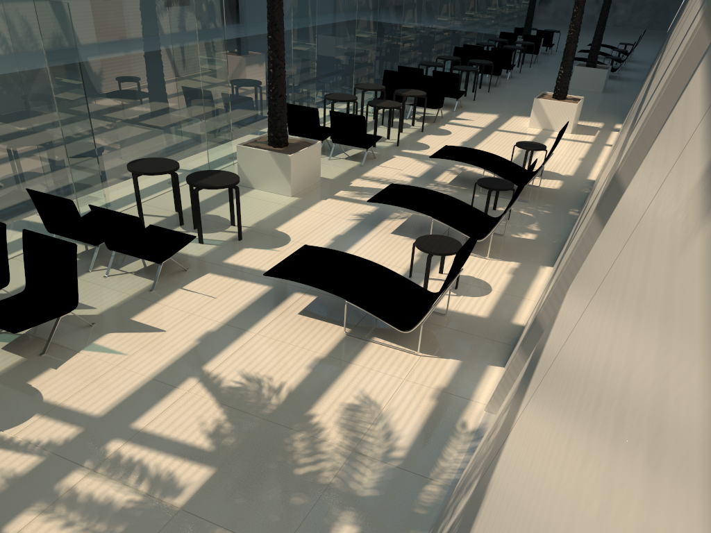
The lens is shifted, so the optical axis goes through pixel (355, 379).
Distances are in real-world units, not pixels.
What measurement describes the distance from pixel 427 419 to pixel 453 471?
0.65m

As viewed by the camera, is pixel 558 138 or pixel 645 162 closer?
pixel 645 162

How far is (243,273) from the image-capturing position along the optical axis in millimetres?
7360

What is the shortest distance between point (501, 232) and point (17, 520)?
724 centimetres

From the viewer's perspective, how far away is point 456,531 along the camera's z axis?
5.88 ft

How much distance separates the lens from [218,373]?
18.6 ft

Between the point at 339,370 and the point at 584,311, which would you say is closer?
the point at 584,311

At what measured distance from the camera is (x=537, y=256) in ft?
27.1

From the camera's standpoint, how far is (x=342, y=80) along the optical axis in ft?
44.9

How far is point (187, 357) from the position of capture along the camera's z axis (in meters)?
5.84

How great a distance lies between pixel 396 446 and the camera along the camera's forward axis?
4.97 metres

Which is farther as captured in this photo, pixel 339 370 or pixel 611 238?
pixel 339 370

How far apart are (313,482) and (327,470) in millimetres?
167

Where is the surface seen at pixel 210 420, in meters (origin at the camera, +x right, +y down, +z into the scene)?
(-1.23, 0.35, 5.11)

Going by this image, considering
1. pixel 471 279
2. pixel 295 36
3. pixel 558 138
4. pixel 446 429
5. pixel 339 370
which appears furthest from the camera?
pixel 295 36

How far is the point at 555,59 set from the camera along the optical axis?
24230mm

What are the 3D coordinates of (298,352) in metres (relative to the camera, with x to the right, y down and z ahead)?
(-0.56, -0.26, 6.02)

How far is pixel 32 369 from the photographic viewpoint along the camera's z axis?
5553 millimetres

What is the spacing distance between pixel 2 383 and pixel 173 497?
2211 millimetres

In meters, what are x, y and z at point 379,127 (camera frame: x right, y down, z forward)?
(0.54, -5.67, 13.64)

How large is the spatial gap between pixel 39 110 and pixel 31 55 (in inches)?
22.5

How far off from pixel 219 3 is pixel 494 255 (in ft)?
17.7

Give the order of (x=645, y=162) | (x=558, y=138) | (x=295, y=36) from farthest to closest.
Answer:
(x=295, y=36)
(x=558, y=138)
(x=645, y=162)
